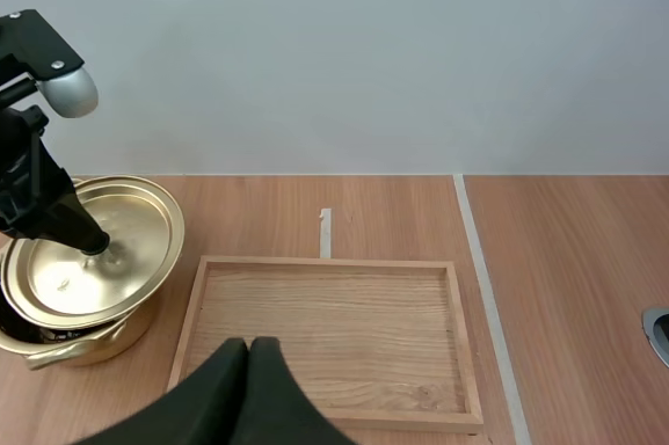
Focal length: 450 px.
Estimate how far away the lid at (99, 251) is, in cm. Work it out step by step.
Real size ≈ 16.6 cm
Edges: (25, 317), (167, 193)
Size in pixels = √((167 − 25)² + (317 − 193)²) = 189 px
Depth = focal length × real size / size in pixels = 450 × 16.6 / 189 = 39.5 cm
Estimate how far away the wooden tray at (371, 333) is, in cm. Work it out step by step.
Real size ≈ 25.9 cm
Edges: (181, 334), (468, 348)
Size in pixels = √((468 − 181)² + (348 − 334)²) = 287 px
Depth = focal length × real size / size in pixels = 450 × 25.9 / 287 = 40.6 cm
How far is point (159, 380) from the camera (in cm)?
41.5
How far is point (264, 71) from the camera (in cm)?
47.2
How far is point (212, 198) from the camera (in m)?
0.562
